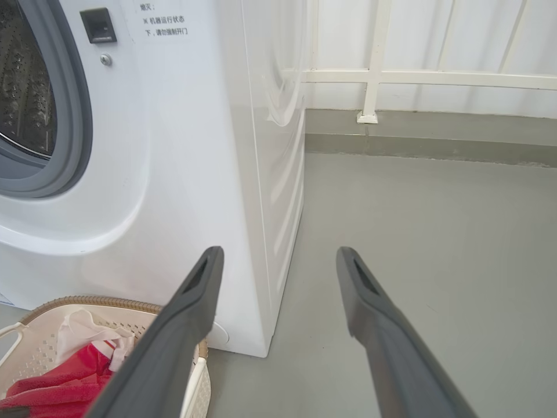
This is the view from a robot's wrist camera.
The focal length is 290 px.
Operator: how far between point x=54, y=381 and the white railing at pixel x=375, y=75
In metres, please. Answer in a sentence.
Robot: Measured in 3D, the distance from point x=54, y=381 to the white railing at pixel x=375, y=75 is 1.160 metres.
Operator: how far between point x=387, y=247 and point x=402, y=103
In metres, please. Answer in a sentence.
Robot: Measured in 3D, the distance from point x=387, y=247 to point x=402, y=103 is 0.762 metres.
Operator: how far between point x=315, y=71 and point x=358, y=75
In metres, please. Answer in a sentence.
Robot: Measured in 3D, the distance from point x=315, y=71 to point x=358, y=75 is 0.155 metres.
Operator: how far between point x=435, y=203 and point x=22, y=366
In metres, please. Answer in a sentence.
Robot: Measured in 3D, the distance from point x=435, y=203 to point x=22, y=366 is 0.964 metres.
Operator: In this image, which is closer: the white railing at pixel x=375, y=75 or point x=387, y=247? Answer in a sentence.
Robot: In the comparison between the white railing at pixel x=375, y=75 and point x=387, y=247, the closer to the camera is point x=387, y=247.
Operator: distance from camera to point x=54, y=381 (metres)? Answer in a sentence.
Robot: The estimated depth of point x=54, y=381 from the camera is 0.356 metres.
Operator: What's the distance from my viewpoint to point x=358, y=75 (metres)? Tell me briefly.
Robot: The camera is separated from point x=358, y=75 by 1.048 metres.
Operator: what depth is point x=22, y=366 at
In metres, please. Answer in a sentence.
Robot: From the viewpoint of this photo, point x=22, y=366 is 0.373 metres away.
